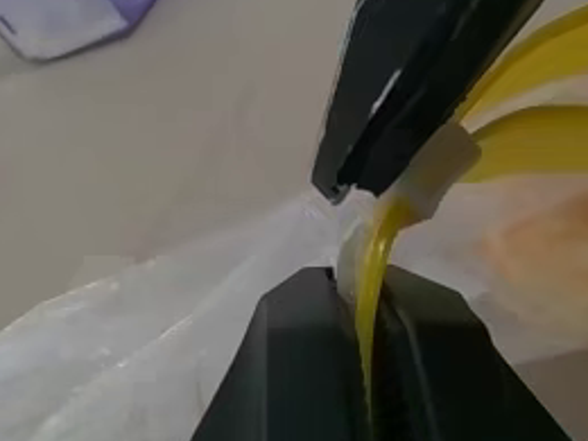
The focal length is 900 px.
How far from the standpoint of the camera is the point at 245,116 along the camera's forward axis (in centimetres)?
34.7

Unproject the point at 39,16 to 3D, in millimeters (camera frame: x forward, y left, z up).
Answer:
(476, 138, 110)

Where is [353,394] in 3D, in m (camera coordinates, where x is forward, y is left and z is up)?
(0.072, -0.005, -0.014)

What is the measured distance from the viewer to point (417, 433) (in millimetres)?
68

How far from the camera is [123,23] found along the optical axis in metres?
0.461

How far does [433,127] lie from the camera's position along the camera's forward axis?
0.270ft

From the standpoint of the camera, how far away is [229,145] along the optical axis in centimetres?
33.6

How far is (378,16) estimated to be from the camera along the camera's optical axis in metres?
0.080

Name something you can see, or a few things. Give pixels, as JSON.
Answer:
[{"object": "clear plastic bag", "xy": [107, 367]}]

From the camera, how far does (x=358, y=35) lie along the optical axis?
0.261 ft

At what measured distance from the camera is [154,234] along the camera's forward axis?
0.320 meters
